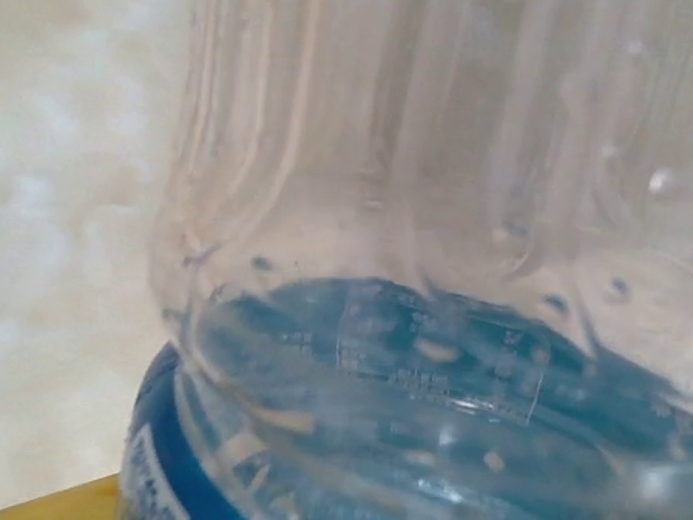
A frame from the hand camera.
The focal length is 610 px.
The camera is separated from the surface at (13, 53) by 14.9 cm.
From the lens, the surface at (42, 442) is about 15.9 cm away.
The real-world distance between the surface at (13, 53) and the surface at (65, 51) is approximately 1.2 cm.
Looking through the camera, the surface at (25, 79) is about 15.0 cm away.
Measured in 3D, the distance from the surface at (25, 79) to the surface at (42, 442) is 8.9 cm.
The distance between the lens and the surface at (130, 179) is 15.1 cm.
